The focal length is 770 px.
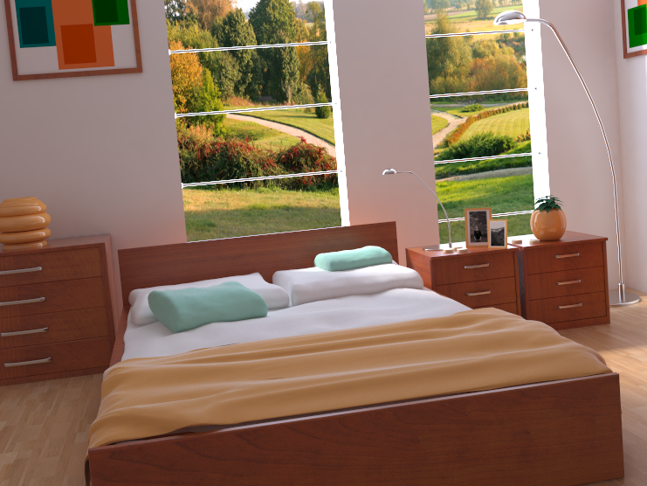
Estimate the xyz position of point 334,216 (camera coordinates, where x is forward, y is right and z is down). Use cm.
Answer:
(637, 9, -22)

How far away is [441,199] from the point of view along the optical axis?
6387mm

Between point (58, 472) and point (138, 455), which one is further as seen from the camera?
point (58, 472)

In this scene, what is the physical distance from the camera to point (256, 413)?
2039 mm

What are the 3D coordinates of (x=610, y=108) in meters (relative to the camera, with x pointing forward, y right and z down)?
(4.53, 1.67, -0.78)

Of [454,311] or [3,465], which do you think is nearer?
[3,465]

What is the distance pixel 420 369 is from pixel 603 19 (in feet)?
10.1

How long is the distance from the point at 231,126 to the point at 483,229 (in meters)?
2.90

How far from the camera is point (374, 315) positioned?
3.09m

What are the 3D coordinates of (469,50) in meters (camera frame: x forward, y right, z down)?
(6.21, 1.17, -1.55)

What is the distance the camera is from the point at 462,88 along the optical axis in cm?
626

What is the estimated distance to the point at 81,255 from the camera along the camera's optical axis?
360 cm

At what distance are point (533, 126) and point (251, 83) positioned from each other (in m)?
2.46

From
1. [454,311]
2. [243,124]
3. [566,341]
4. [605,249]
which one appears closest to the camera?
[566,341]

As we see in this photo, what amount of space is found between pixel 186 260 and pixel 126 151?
0.67m

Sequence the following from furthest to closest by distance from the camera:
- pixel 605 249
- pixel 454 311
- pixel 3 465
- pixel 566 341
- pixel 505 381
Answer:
pixel 605 249 > pixel 454 311 > pixel 3 465 > pixel 566 341 > pixel 505 381

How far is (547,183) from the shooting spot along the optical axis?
4.51m

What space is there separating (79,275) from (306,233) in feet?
3.73

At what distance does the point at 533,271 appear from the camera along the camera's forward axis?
3.77m

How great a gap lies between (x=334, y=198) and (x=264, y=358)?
395cm

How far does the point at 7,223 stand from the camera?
357 cm

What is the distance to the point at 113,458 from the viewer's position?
6.27 ft

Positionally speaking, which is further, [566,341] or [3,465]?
[3,465]
